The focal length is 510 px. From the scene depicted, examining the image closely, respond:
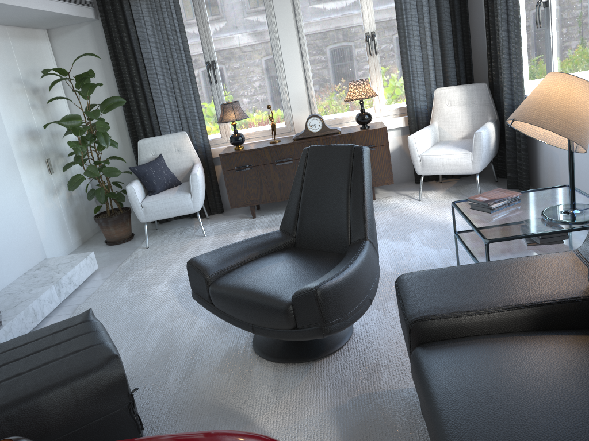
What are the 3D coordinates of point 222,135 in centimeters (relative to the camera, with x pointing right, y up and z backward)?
(-66, 59, -469)

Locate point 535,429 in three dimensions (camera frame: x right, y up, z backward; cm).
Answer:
(54, -51, -113)

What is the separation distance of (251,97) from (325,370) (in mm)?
3044

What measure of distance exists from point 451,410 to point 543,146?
9.52 feet

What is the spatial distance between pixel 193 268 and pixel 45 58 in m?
3.14

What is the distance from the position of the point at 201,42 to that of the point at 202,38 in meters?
0.03

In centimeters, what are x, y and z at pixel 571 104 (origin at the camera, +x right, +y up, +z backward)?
(104, 36, -191)

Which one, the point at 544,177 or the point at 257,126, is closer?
the point at 544,177

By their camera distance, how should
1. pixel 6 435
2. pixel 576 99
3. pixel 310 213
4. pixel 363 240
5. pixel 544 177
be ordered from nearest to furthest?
pixel 6 435
pixel 576 99
pixel 363 240
pixel 310 213
pixel 544 177

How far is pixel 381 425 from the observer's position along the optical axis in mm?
1737

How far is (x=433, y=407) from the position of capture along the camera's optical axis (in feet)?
4.20

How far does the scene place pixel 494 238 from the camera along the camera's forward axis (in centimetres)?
207

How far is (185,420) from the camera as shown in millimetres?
1938

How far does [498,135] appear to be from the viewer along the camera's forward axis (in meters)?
4.05

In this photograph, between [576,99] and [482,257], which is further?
[482,257]

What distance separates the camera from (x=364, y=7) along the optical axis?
14.2ft

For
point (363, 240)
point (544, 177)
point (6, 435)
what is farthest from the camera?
point (544, 177)

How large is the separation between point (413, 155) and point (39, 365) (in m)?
3.01

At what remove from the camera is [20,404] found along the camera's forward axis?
162cm

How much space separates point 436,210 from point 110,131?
3021 millimetres

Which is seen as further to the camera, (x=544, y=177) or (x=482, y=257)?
(x=544, y=177)

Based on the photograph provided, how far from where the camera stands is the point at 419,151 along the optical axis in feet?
13.1

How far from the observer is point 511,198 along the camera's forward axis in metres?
2.42
